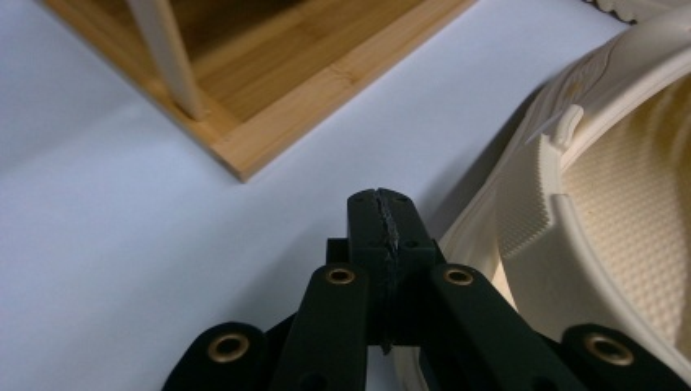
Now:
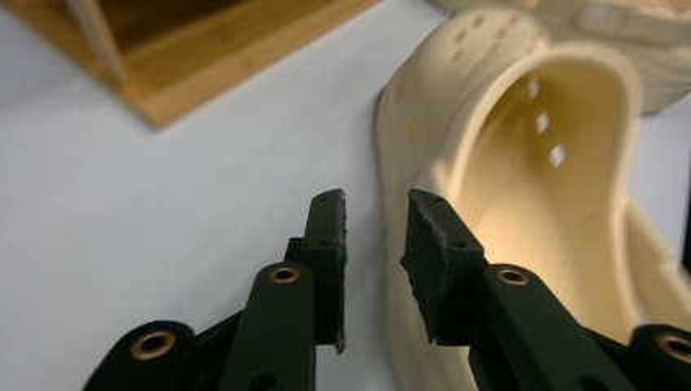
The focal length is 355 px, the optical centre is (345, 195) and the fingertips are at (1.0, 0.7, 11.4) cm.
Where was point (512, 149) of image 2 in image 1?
out of view
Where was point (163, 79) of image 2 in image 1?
[246, 102]
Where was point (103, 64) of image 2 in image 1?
[171, 89]
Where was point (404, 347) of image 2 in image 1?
out of view
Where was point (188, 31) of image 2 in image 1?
[268, 29]
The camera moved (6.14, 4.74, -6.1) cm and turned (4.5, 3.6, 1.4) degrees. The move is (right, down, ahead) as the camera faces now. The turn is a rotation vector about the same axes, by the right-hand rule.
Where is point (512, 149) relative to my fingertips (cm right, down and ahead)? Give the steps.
In image 1: out of view, so can't triangulate
Depth ≈ 21.3 cm
Right of the camera = (x − centre x) × depth / focal length = (512 − 345) × 21.3 / 355 = 10.0 cm
Down from the camera = (y − centre y) × depth / focal length = (149 − 195) × 21.3 / 355 = -2.8 cm
Offset = (right, down, depth) − fingertips = (10.0, -2.8, 21.3) − (1.0, 0.7, 11.4) = (9.0, -3.5, 9.9) cm
Between the fingers? no
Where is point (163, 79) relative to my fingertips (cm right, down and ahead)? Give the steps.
In image 1: (246, 102)
Lens distortion: small
With the camera's turn undone = (246, 102) rotated by (-4.5, -3.6, -1.4) degrees = (221, 132)
Parallax in x = 221 − 163 = 58 px
Pixels from centre = 221 − 345 = -124 px
Depth = (focal length × move right − pixels from centre × move ahead) / parallax = (355 × 6.14 − (-124) × (-6.1)) / 58 = (2179.7 − 756.4) / 58 = 1423.3 / 58 = 24.5 cm
Right of the camera ≈ -12.7 cm
Down from the camera ≈ -8.1 cm
Offset = (right, down, depth) − fingertips = (-12.7, -8.1, 24.5) − (1.0, 0.7, 11.4) = (-13.7, -8.8, 13.1) cm
Between the fingers? no
